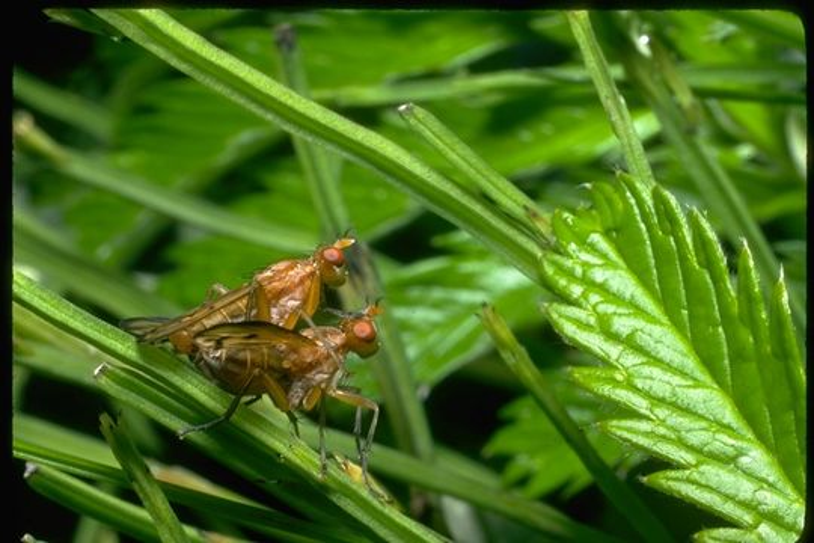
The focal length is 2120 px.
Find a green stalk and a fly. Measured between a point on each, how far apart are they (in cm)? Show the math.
Green stalk: at (320, 127), depth ≈ 8.0 cm
Fly: at (253, 299), depth ≈ 8.2 cm
Offset in the image plane ≈ 0.7 cm
Depth offset = 8.2 - 8.0 = 0.2 cm
Total distance = √(offset in the image plane² + depth offset²) = √(0.7² + 0.2²) = 0.7 cm
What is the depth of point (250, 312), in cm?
8.1
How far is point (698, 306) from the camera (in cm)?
7.9
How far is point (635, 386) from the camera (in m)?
0.079
